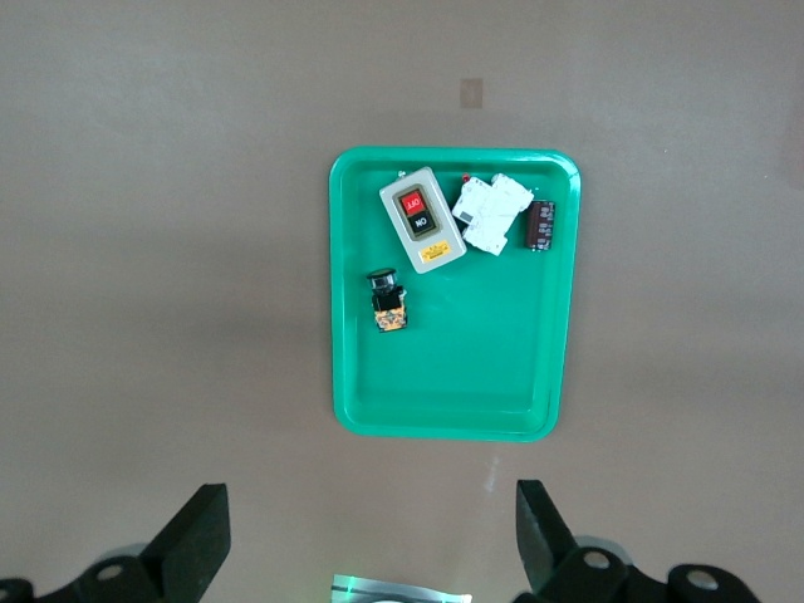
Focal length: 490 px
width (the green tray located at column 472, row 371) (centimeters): 26.1
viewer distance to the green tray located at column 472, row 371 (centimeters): 58.5
